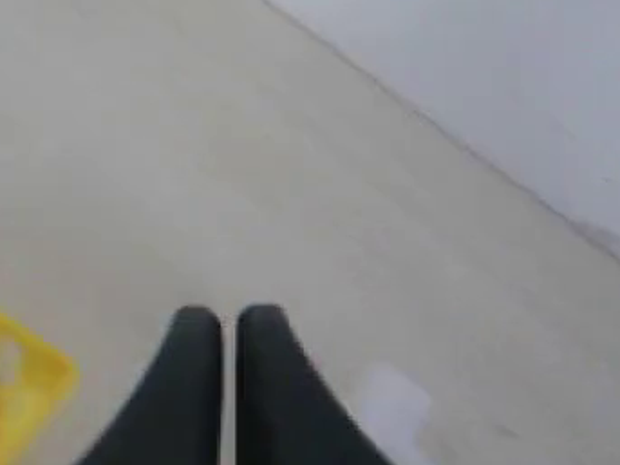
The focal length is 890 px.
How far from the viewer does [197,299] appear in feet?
1.210

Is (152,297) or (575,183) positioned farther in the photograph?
(575,183)

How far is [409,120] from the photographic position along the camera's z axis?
46.9 centimetres

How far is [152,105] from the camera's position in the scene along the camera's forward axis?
419mm

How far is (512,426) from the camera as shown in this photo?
383 mm

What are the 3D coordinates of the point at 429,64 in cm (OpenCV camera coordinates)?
(6.1, -8.6, 45.4)

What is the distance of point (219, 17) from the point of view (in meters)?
0.470

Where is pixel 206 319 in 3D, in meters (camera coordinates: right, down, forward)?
(-0.013, 0.011, 0.112)

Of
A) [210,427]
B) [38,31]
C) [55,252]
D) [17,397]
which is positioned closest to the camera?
[210,427]

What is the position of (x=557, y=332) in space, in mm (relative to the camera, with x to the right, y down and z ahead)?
(110, 43, 419)

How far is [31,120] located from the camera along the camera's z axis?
39.2cm

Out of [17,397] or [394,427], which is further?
[394,427]

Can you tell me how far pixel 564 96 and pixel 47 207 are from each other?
0.240m

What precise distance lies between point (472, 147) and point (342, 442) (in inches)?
15.64

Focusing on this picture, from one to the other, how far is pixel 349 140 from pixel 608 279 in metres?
0.140

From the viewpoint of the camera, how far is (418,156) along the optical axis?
456 mm

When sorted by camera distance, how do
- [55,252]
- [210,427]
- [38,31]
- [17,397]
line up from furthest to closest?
1. [38,31]
2. [55,252]
3. [17,397]
4. [210,427]

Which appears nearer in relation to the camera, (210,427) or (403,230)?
(210,427)

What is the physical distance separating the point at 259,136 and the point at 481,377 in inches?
5.82

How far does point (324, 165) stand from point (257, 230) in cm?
5.6

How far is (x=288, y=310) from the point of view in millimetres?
380

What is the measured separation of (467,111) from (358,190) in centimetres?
7.6

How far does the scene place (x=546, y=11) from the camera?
0.400 meters
